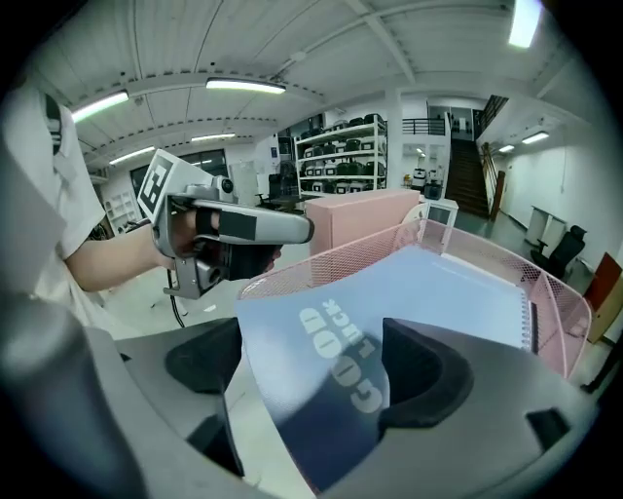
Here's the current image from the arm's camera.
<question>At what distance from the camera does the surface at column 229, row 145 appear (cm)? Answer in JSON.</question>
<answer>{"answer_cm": 460.8}</answer>
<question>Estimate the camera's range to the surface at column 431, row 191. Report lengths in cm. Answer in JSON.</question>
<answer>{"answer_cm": 167.4}</answer>
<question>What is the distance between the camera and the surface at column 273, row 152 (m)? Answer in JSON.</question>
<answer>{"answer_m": 5.831}</answer>
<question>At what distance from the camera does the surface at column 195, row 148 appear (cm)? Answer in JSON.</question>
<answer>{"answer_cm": 376.8}</answer>
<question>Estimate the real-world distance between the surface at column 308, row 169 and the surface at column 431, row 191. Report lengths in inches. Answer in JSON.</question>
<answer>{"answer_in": 110.1}</answer>
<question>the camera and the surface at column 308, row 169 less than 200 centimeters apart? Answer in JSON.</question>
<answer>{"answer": false}</answer>
